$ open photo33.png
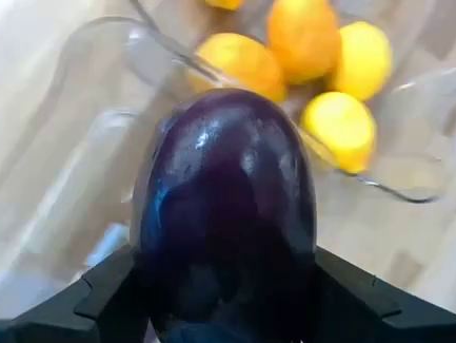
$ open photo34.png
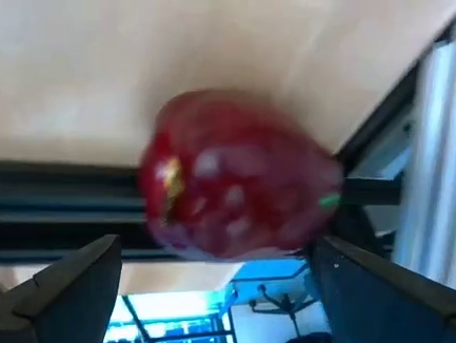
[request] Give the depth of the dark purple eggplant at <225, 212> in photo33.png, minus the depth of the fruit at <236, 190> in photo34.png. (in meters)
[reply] -0.052 metres
